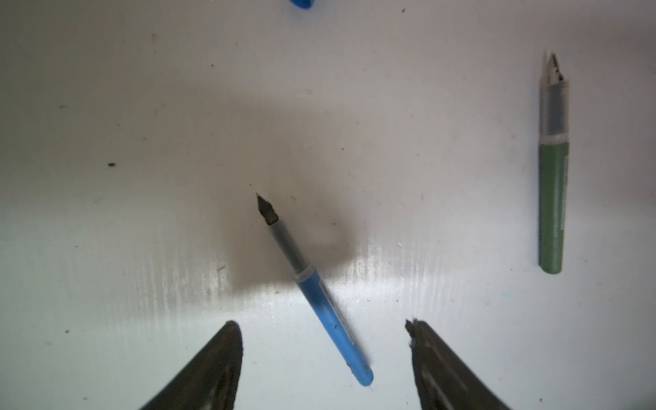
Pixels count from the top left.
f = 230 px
Would pushing the blue pen at <316, 290> toward the green pen at <552, 166> send it rightward in this image? Yes.
In the camera view, does sliding the green pen at <552, 166> toward the blue pen at <316, 290> mean moving it left or right? Left.
